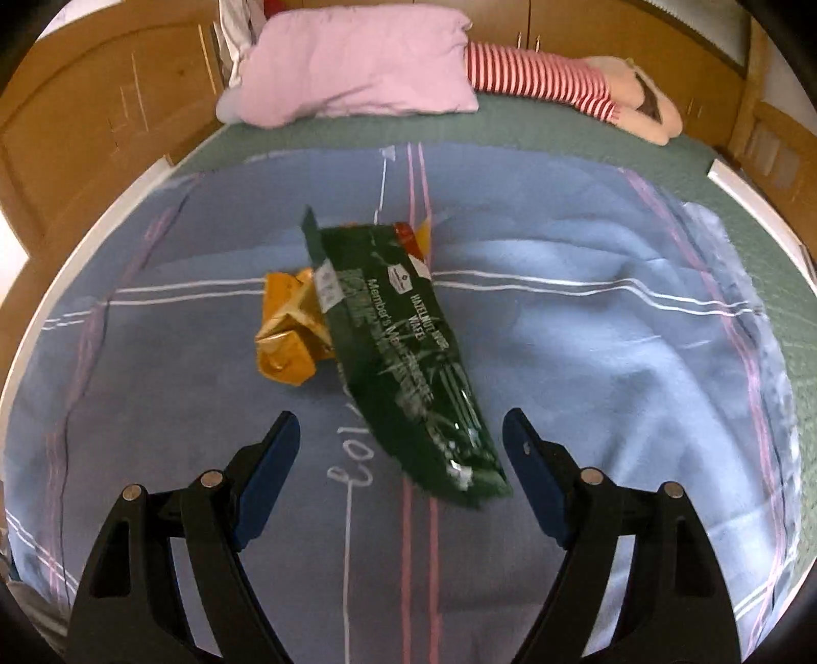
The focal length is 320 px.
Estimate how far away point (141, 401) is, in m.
0.179
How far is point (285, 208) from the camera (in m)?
0.298
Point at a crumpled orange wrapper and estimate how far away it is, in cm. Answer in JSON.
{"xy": [289, 332], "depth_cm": 14.7}
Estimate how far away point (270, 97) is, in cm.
45.4
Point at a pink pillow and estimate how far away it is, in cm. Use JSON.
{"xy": [358, 67], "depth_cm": 44.0}
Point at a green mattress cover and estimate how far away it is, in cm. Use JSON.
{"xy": [562, 133], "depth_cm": 43.6}
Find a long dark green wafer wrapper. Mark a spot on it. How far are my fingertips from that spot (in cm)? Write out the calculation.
Where the fingertips would meet: pixel (407, 417), depth ≈ 12.9 cm
Long dark green wafer wrapper: pixel (404, 353), depth ≈ 11.2 cm
Forward = object depth - fingertip depth = 11.2 - 12.9 = -1.7 cm
Right of the fingertips ≈ -0.1 cm
Down from the fingertips ≈ -2.9 cm
Distance = sqrt(forward^2 + right^2 + down^2) = sqrt((-1.7)^2 + (-0.1)^2 + (-2.9)^2) = 3.4 cm
